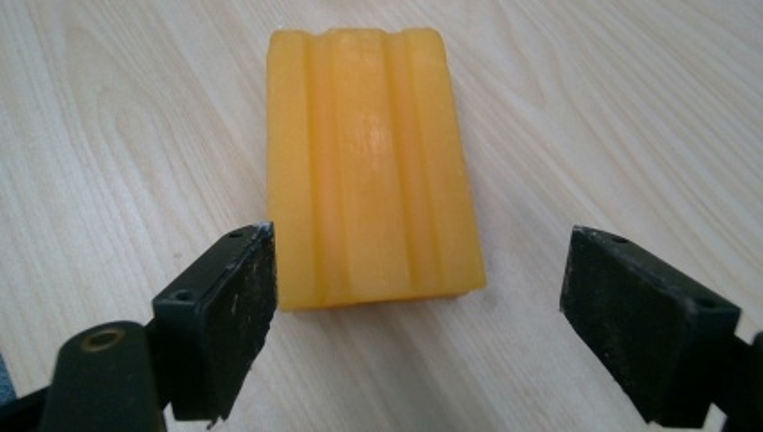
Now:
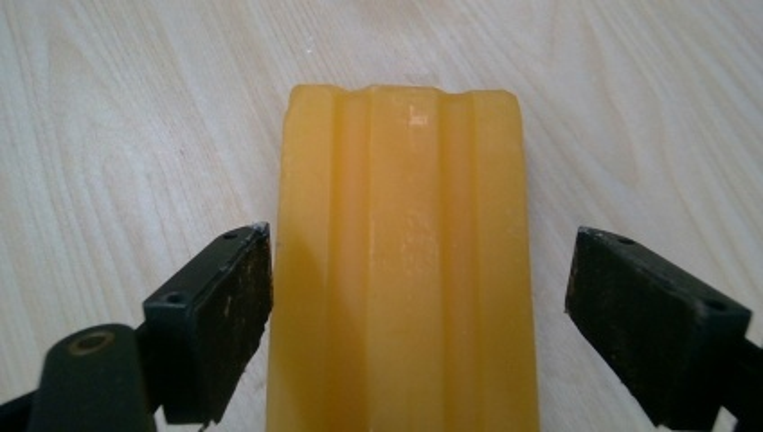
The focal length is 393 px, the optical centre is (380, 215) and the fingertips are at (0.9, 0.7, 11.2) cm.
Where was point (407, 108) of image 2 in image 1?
[359, 47]
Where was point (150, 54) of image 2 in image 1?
[151, 35]
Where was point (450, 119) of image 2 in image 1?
[393, 55]
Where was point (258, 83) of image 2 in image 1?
[241, 52]
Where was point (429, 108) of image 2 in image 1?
[375, 45]
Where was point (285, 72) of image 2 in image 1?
[262, 43]
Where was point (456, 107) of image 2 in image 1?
[396, 44]
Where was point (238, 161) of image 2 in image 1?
[231, 110]
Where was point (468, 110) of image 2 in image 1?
[405, 45]
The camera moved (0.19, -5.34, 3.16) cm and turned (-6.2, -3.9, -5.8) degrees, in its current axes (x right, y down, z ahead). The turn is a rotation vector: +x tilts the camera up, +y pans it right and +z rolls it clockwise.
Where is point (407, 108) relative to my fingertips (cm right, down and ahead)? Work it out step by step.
In image 1: (359, 47)
Lens distortion: small
Without the rotation = (359, 47) rotated by (6.2, 3.9, 5.8) degrees = (406, -6)
Shift in y = -6 - 108 = -114 px
Pixels from centre = -6 - 215 = -221 px
Depth = (focal length * move down - pixels from centre * move ahead) / shift = (393 * (-5.34) - (-221) * 3.16) / (-114) = (-2098.62 - (-698.36)) / (-114) = -1400.26 / (-114) = 12.3 cm
Right of the camera = (x - centre x) * depth / focal length = (407 - 380) * 12.3 / 393 = 0.8 cm
Down from the camera = (y - centre y) * depth / focal length = (108 - 215) * 12.3 / 393 = -3.3 cm
Offset = (right, down, depth) - fingertips = (0.8, -3.3, 12.3) - (0.9, 0.7, 11.2) = (-0.1, -4.0, 1.1) cm
Would the fingertips close on that exact spot? no
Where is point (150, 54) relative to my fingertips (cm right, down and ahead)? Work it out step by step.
In image 1: (151, 35)
Lens distortion: small
Without the rotation = (151, 35) rotated by (6.2, 3.9, 5.8) degrees = (195, -34)
Shift in y = -34 - 54 = -88 px
Pixels from centre = -34 - 215 = -249 px
Depth = (focal length * move down - pixels from centre * move ahead) / shift = (393 * (-5.34) - (-249) * 3.16) / (-88) = (-2098.62 - (-786.84)) / (-88) = -1311.78 / (-88) = 14.9 cm
Right of the camera = (x - centre x) * depth / focal length = (150 - 380) * 14.9 / 393 = -8.7 cm
Down from the camera = (y - centre y) * depth / focal length = (54 - 215) * 14.9 / 393 = -6.1 cm
Offset = (right, down, depth) - fingertips = (-8.7, -6.1, 14.9) - (0.9, 0.7, 11.2) = (-9.6, -6.8, 3.7) cm
Would the fingertips close on that exact spot? no
